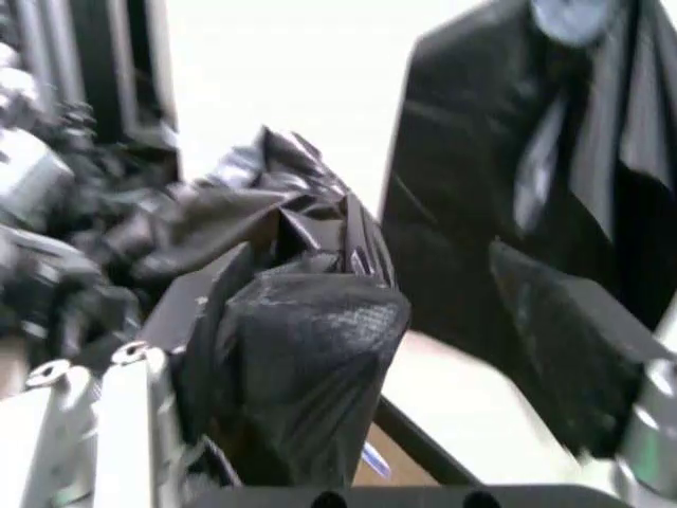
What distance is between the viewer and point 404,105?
1.290 ft

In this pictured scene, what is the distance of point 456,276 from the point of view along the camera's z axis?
0.427 m

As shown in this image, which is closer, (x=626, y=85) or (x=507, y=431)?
(x=626, y=85)

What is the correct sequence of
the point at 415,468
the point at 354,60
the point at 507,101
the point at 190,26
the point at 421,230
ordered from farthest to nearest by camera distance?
the point at 190,26
the point at 415,468
the point at 354,60
the point at 421,230
the point at 507,101

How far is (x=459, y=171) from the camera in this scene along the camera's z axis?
38.5 centimetres

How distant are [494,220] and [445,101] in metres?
0.112

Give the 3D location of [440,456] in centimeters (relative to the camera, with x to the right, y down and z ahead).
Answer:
(18.1, 25.5, 58.2)

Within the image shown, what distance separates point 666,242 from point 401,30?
332mm

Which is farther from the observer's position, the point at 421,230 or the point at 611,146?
the point at 421,230

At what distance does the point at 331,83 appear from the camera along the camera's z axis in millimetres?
542

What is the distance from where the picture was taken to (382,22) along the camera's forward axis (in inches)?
18.34

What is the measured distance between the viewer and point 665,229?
0.928 ft

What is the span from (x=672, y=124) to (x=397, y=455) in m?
0.515

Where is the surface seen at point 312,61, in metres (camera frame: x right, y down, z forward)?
(-0.035, -0.237, 0.557)

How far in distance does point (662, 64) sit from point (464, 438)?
436mm

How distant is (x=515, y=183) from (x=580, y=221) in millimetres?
64

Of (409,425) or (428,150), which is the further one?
(409,425)

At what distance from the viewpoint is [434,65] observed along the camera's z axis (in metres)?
0.372

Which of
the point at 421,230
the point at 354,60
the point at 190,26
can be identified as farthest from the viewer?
the point at 190,26

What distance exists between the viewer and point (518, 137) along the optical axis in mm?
342

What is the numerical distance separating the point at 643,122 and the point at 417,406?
435 mm

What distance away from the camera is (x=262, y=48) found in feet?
2.029

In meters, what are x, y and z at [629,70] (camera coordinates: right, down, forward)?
(0.250, -0.117, 0.286)
